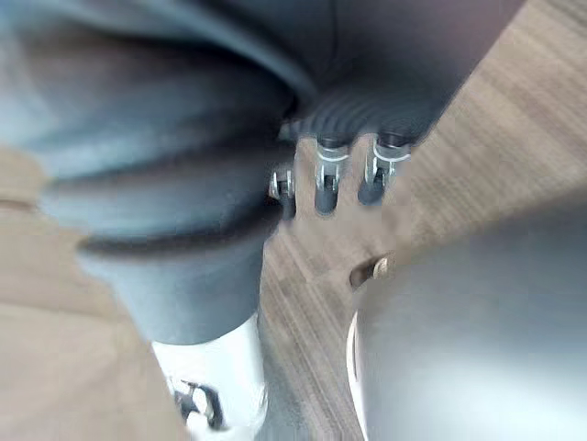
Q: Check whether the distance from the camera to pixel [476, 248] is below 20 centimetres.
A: Yep.
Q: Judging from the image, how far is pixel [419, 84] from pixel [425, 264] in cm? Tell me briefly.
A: 6.3 centimetres or so.
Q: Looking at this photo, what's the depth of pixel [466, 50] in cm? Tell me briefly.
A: Looks like 6.7 centimetres.
